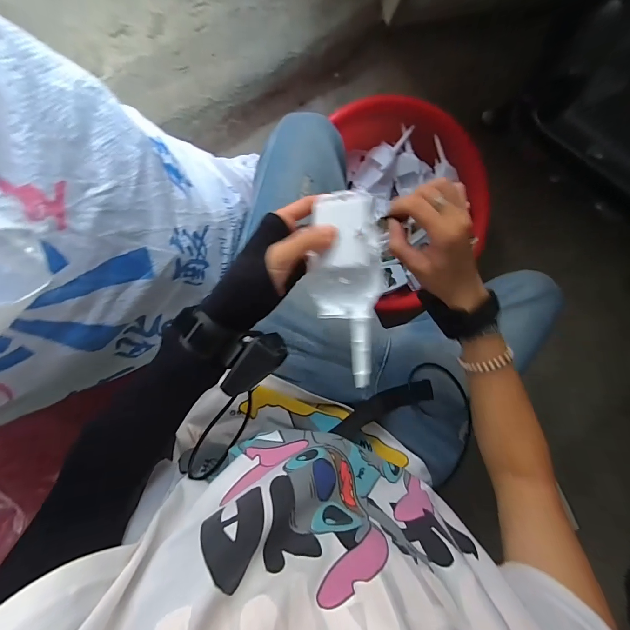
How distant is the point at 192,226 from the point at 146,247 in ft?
0.221

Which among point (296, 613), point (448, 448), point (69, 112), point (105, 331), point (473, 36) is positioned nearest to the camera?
point (296, 613)

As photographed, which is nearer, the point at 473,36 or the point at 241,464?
the point at 241,464

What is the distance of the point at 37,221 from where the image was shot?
23.2 cm

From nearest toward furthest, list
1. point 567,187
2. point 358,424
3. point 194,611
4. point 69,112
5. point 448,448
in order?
point 194,611, point 69,112, point 358,424, point 448,448, point 567,187

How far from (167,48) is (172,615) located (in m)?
0.920

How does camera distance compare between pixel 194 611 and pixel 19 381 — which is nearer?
pixel 194 611

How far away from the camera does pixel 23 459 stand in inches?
19.72

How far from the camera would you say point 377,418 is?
0.419 metres

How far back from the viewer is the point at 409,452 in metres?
0.440

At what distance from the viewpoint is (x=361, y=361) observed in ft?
0.946

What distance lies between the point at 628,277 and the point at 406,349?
3.909 feet

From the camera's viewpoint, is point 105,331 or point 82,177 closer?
point 82,177

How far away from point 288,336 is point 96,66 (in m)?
0.787

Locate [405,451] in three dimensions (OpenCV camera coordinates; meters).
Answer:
(0.114, 0.170, 0.437)

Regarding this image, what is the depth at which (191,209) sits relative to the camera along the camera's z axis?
37.9 centimetres

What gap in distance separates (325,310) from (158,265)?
175 mm

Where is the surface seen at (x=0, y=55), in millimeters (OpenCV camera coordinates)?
(-187, -155, 196)

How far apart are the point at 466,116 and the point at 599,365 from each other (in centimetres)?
108.3

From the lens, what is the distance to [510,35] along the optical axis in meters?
0.725

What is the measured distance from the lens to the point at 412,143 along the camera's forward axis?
74.5cm

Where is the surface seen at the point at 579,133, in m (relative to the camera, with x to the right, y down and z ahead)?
(0.580, -0.401, 0.712)

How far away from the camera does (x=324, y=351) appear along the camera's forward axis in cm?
43.5
